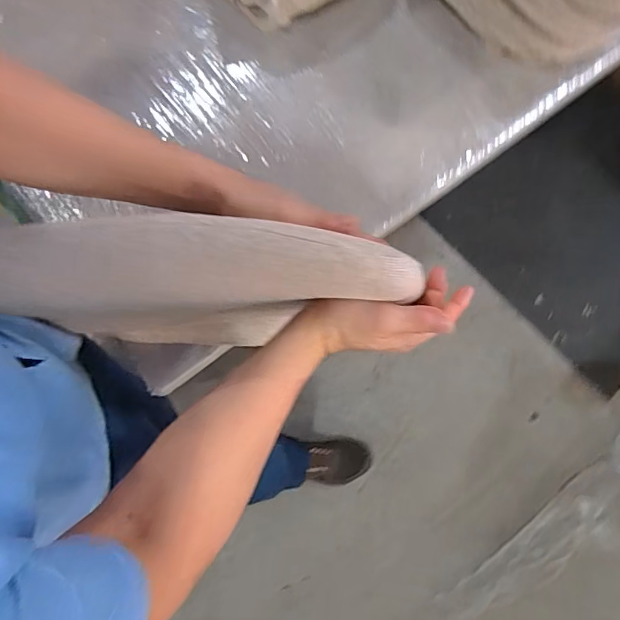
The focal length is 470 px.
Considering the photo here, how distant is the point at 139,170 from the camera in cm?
40.9

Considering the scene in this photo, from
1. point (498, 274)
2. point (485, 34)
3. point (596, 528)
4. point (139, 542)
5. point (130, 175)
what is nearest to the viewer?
point (139, 542)

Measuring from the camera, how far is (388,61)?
2.118ft

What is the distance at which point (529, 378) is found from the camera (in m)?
1.209

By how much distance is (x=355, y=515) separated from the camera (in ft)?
4.021

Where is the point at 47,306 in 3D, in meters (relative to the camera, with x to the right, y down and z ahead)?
(-0.247, -0.006, 0.499)

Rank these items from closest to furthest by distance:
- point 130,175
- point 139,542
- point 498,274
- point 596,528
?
1. point 139,542
2. point 130,175
3. point 596,528
4. point 498,274

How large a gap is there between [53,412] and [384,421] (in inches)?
34.39

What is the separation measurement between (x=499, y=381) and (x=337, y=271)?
1.033 metres

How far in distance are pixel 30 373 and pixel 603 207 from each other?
1.357m

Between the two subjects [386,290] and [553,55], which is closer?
[386,290]

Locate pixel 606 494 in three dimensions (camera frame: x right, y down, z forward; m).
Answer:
(0.704, 0.433, 1.064)

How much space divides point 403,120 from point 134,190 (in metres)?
0.376

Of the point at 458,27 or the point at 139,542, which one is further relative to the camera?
the point at 458,27

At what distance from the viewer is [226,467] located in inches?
15.20

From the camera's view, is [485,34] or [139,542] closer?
[139,542]

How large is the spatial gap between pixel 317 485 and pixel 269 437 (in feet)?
3.099

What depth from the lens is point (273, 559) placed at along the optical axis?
4.024 ft

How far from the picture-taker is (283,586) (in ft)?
3.909

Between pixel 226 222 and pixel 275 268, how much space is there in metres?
0.053

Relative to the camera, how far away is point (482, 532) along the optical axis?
112.5cm

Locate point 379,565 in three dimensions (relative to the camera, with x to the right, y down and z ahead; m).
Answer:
(0.174, 0.604, 1.161)

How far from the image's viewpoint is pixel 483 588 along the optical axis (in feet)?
3.594
